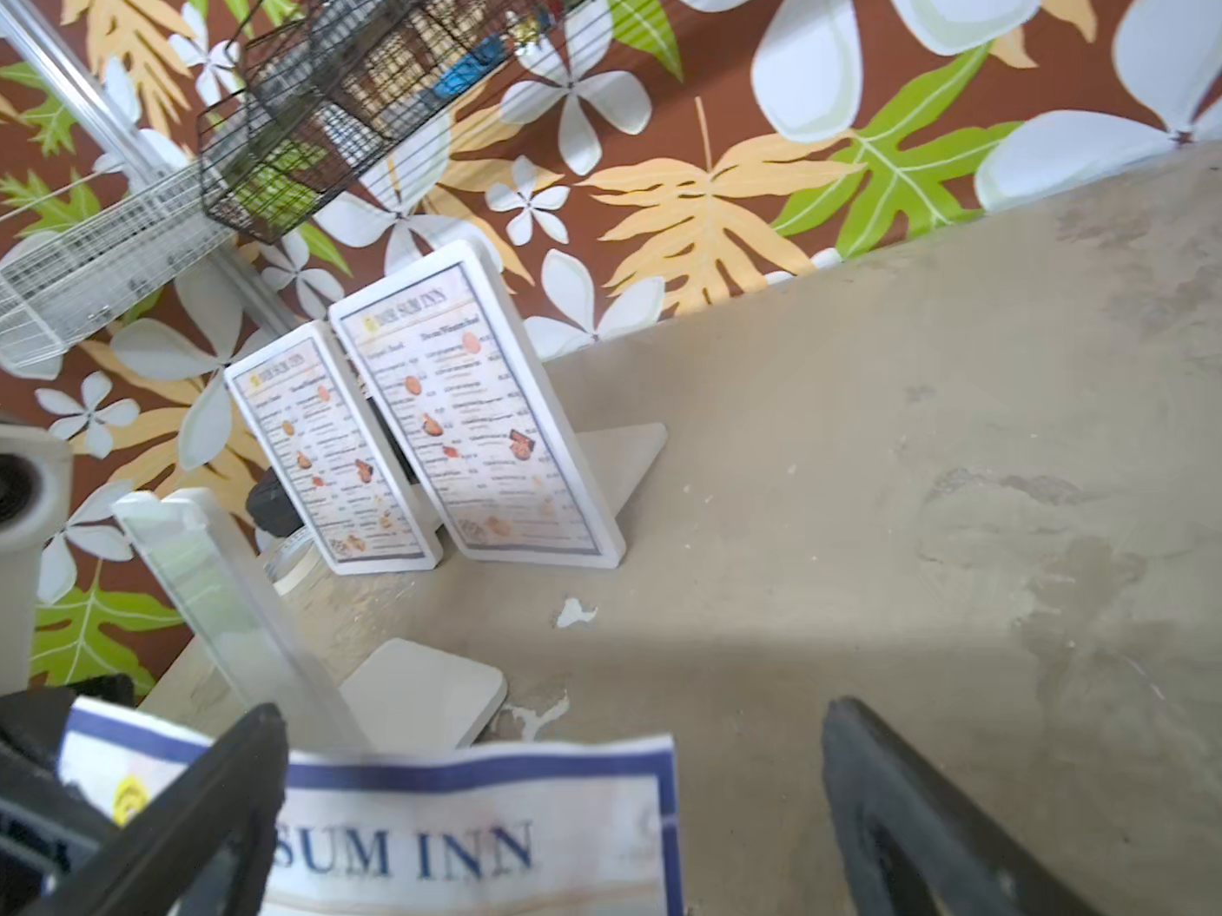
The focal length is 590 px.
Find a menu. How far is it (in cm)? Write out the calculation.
Position in the image: (303, 415)
Endpoints: (268, 346), (388, 559)
Span in the image = √((388 - 268)² + (559 - 346)²) = 244 px
Physical span ≈ 20.5 cm
Depth = focal length × physical span / span in the image = 590 × 20.5 / 244 = 49.6 cm
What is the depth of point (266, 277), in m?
0.881
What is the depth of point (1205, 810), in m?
0.179
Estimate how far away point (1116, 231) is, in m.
0.363
